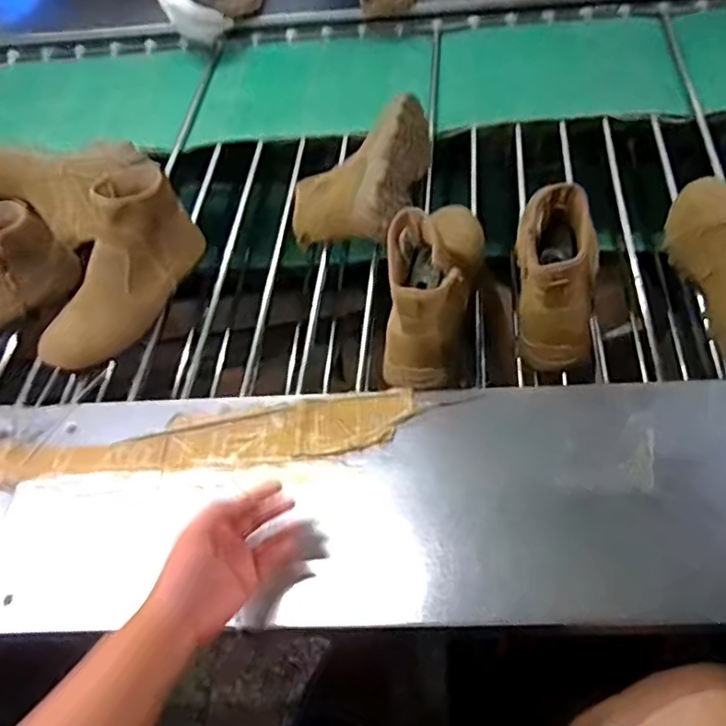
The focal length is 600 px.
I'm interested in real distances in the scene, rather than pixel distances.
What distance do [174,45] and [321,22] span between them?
282 millimetres

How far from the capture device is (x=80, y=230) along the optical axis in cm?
88.5

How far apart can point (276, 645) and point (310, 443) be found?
737mm

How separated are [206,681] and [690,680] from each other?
38.52 inches

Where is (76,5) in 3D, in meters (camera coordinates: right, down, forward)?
(-0.647, -0.835, 1.481)

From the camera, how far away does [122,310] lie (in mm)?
792

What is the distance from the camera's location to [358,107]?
1018 millimetres

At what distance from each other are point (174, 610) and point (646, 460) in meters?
0.44

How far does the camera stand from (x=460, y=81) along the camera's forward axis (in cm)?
99.4

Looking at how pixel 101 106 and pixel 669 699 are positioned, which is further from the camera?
pixel 101 106

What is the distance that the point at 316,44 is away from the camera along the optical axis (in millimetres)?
1129

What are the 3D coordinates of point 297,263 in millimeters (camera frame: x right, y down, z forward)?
(-122, -205, 1256)

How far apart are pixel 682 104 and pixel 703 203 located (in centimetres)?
31.6

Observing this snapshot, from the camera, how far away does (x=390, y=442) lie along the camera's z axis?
63.8 centimetres

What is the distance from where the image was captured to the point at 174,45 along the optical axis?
3.894ft

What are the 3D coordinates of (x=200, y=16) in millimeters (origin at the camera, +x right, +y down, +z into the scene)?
(-279, -625, 1111)

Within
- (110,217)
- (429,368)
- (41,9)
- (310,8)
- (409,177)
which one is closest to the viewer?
(429,368)

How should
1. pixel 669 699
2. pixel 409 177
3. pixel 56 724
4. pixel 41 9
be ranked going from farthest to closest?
pixel 41 9
pixel 409 177
pixel 669 699
pixel 56 724

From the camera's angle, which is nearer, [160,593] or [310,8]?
[160,593]

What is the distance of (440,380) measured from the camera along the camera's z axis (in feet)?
2.14

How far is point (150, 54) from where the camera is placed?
1.19 m

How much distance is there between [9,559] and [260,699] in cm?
71.5

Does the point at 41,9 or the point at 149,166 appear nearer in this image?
the point at 149,166
